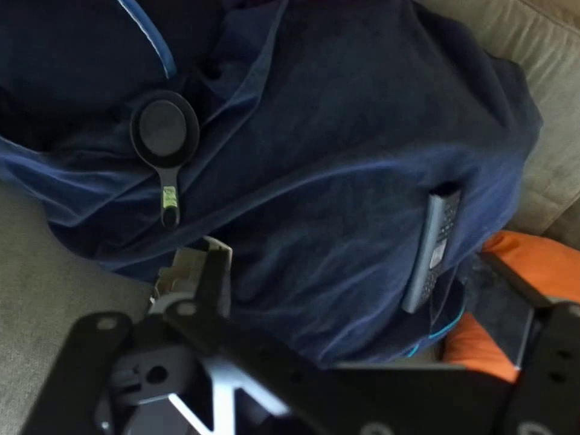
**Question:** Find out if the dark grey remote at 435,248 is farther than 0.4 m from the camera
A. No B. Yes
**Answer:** B.

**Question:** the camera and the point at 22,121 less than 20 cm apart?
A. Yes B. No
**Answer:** B.

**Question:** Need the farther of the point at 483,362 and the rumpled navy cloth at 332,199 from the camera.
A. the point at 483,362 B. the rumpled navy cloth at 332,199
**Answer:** A.

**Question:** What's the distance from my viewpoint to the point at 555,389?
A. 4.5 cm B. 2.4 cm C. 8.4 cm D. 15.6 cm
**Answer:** C.

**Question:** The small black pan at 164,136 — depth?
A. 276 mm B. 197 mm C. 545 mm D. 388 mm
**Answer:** C.

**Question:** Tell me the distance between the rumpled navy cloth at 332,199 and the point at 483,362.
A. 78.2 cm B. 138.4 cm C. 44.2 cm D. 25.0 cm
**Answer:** C.

